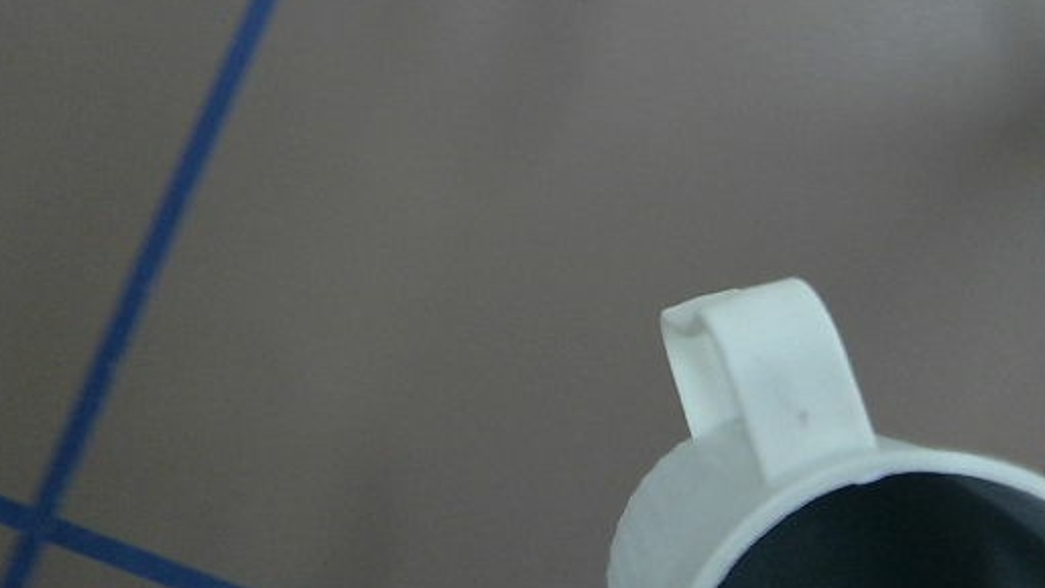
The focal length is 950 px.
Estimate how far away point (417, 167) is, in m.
0.397
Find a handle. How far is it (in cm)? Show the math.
Position in the image: (759, 359)
Edge pixels: (735, 292), (793, 467)
Apparent size = √((793 - 735)² + (467 - 292)²) = 184 px
Actual size ≈ 3.0 cm
Depth = focal length · actual size / apparent size = 950 · 3.0 / 184 = 15.5 cm
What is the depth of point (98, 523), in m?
0.370
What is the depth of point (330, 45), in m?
0.395
